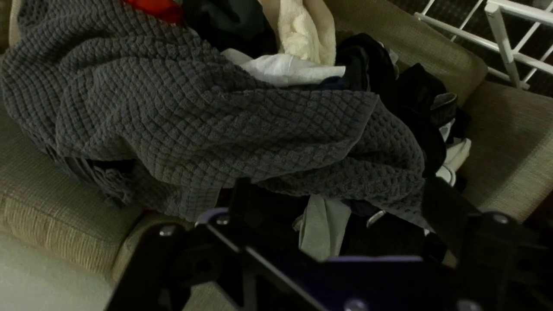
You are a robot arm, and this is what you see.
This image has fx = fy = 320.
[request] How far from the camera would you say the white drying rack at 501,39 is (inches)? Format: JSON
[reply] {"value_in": 23.2}
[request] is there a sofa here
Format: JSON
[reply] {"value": true}
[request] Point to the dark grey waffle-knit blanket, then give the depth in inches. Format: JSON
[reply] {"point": [207, 112], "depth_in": 14.5}
